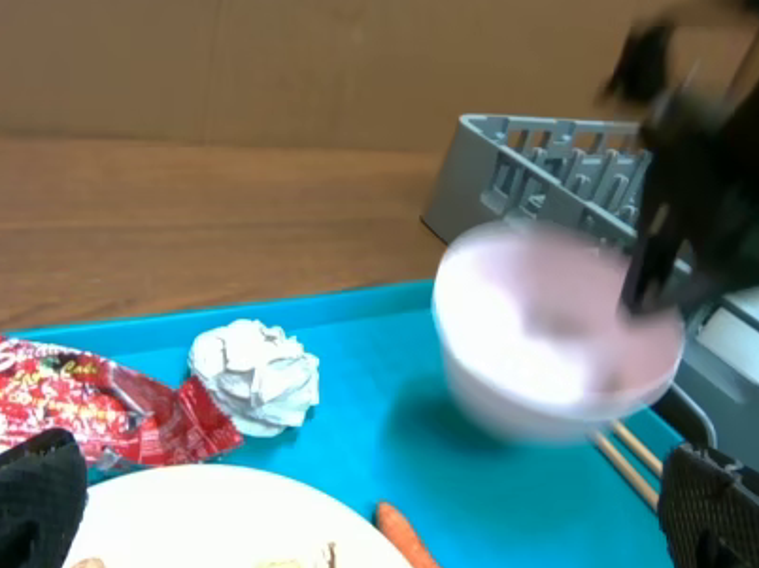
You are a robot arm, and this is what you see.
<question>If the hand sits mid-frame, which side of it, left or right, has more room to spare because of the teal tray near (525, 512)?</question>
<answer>Left</answer>
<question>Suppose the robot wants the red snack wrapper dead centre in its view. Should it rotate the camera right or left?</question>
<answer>Left</answer>
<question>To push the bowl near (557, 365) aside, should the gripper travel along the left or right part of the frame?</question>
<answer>Right</answer>
